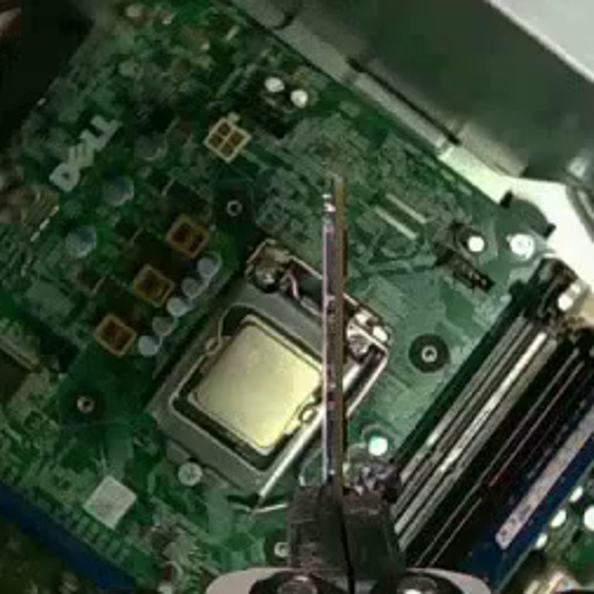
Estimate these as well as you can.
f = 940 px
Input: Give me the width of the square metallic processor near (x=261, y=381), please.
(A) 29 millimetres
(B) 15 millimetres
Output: A
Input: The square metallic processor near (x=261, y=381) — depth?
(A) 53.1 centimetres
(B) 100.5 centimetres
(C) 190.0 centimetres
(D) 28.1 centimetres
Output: D
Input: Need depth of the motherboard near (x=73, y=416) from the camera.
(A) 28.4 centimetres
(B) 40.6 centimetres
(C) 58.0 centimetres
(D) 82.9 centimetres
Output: A
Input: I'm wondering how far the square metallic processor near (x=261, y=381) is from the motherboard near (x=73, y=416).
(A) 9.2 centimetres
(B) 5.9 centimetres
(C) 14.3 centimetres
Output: B
